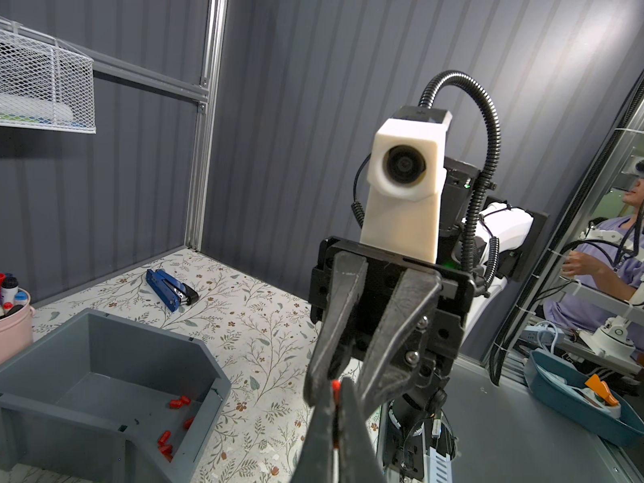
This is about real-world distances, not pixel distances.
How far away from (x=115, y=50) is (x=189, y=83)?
0.662ft

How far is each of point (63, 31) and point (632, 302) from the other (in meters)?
1.269

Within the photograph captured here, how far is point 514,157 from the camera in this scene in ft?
2.084

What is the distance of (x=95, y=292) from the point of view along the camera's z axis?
64.2 cm

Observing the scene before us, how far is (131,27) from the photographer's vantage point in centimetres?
58.2

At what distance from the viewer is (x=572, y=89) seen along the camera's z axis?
57.4 centimetres

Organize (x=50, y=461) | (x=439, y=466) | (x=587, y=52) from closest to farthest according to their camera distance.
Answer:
(x=50, y=461) → (x=439, y=466) → (x=587, y=52)

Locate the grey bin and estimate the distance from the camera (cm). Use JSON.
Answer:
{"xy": [61, 435], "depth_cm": 31.8}

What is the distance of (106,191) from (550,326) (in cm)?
138.3

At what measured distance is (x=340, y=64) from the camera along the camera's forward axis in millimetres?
707

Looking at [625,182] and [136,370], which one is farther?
[625,182]

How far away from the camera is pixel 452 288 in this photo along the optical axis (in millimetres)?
158

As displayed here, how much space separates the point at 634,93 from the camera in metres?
0.543

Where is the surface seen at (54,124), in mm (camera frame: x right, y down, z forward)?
(-411, -170, 432)

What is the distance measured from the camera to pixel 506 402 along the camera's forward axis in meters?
0.667

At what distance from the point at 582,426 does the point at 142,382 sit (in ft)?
3.271

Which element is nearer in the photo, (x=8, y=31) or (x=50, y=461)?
(x=50, y=461)

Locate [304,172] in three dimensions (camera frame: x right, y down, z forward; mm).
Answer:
(-48, -192, 807)
